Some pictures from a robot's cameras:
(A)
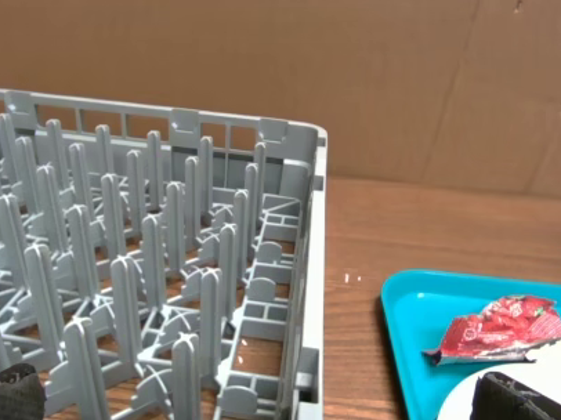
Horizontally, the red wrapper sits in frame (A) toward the right.
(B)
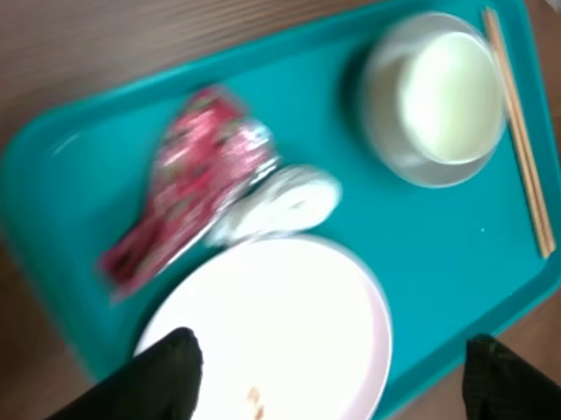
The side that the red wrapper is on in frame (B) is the left.
